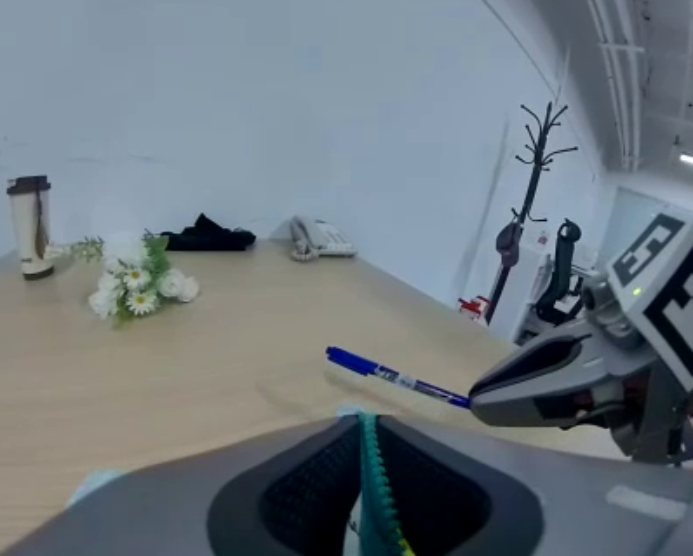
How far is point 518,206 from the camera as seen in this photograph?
176.0 centimetres

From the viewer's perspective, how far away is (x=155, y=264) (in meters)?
0.353

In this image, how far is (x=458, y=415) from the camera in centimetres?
24.9

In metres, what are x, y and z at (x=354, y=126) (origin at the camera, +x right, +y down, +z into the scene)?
(0.020, -0.546, 0.878)

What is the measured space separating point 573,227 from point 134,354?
8.872ft

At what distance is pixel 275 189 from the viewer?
2.664 ft

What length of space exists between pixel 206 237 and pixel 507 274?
1.614 meters

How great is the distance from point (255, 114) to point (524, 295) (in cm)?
211.7

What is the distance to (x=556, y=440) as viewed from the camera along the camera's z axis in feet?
0.711

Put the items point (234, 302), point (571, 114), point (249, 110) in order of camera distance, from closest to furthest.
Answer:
1. point (234, 302)
2. point (249, 110)
3. point (571, 114)

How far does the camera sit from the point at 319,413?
0.767 ft

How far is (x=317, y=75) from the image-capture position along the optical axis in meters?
0.742

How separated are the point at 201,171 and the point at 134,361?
0.601 m

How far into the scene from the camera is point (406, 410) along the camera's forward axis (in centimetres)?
25.0

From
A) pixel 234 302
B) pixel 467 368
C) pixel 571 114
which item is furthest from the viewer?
pixel 571 114

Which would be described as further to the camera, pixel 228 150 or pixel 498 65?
pixel 498 65

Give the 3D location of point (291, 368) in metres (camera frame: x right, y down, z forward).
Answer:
(-0.065, 0.104, 0.293)

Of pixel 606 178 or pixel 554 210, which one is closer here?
pixel 554 210

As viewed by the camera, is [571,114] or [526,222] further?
[571,114]

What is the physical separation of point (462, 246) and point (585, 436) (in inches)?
55.44

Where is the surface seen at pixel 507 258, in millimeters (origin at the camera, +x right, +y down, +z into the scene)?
(963, -126, 1405)

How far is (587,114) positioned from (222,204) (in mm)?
3829

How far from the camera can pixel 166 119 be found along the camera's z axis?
0.572 meters
